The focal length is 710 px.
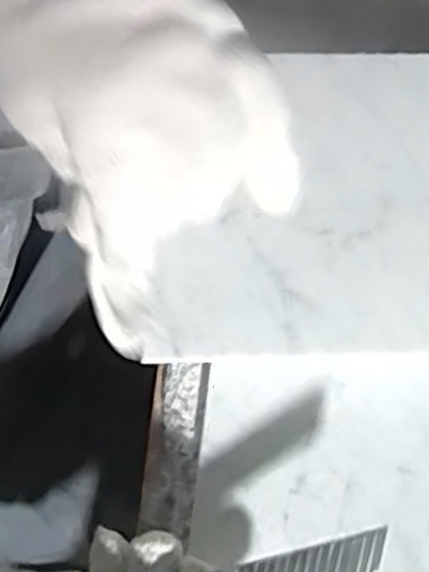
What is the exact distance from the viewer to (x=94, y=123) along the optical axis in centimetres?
23.7

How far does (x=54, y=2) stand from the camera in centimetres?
23.9

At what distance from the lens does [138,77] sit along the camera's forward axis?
0.238 meters

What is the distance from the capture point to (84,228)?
28.2 centimetres

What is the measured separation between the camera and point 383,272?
33.4 centimetres

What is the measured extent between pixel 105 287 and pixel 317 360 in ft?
0.453

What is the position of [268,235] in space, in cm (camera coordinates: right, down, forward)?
(2.6, -2.5, 33.7)

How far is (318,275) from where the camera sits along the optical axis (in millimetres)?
335

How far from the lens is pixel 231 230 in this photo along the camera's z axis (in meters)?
0.338

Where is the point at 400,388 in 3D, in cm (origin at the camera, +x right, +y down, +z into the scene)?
(9.7, 5.1, 37.8)

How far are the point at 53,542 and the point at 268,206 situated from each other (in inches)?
10.54

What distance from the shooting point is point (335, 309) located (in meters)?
0.333

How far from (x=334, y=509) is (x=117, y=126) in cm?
23.5

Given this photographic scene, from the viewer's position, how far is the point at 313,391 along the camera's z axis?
0.383 m

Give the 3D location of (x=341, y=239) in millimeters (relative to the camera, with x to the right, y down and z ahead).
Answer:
(61, -23, 336)
